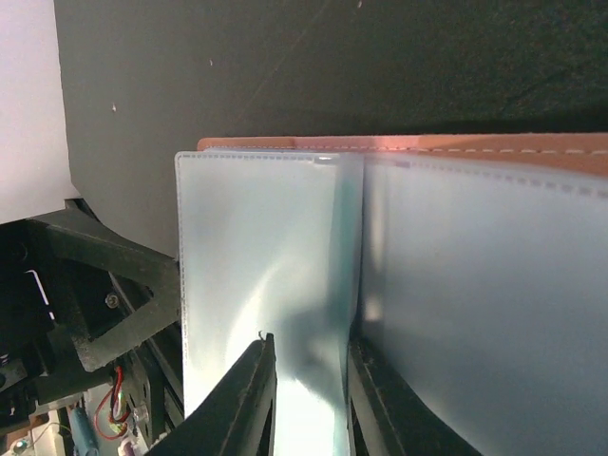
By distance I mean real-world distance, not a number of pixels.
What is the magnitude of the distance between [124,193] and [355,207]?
9.36 inches

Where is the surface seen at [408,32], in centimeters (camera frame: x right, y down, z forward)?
(2.2, -4.0, 7.6)

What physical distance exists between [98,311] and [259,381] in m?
0.106

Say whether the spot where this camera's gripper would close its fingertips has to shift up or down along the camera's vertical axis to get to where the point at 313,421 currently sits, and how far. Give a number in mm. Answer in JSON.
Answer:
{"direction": "down", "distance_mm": 18}

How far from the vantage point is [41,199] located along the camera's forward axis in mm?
518

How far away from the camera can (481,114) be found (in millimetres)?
67

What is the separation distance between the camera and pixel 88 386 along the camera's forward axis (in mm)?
284

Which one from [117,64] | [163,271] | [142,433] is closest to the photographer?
[163,271]

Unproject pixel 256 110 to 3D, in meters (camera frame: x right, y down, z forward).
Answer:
(-0.015, -0.039, 0.123)

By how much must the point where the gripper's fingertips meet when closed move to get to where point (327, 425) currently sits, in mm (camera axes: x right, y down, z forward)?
(4, 17, 0)

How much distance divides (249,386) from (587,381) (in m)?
0.055

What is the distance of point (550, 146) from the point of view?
0.057 metres

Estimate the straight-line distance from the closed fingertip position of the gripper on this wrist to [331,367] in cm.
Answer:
0.6

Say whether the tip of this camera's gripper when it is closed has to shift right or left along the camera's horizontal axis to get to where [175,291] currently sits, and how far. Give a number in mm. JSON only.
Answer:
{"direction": "left", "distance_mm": 42}

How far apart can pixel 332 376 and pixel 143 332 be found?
71mm

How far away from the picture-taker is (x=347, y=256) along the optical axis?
8.4 centimetres

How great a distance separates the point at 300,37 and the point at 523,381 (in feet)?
0.314

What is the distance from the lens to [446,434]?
2.04 inches

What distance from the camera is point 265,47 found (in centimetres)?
11.5

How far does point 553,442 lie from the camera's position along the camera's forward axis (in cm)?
6.2

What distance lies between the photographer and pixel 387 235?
78 millimetres

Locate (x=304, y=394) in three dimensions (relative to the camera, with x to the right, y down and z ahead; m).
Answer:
(0.001, 0.044, 0.099)

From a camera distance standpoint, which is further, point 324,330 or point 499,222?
point 324,330

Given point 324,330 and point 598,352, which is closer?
point 598,352

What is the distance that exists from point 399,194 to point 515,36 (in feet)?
0.106

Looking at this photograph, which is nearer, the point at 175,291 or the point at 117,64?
the point at 175,291

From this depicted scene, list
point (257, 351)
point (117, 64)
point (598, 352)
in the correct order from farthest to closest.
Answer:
point (117, 64) → point (257, 351) → point (598, 352)
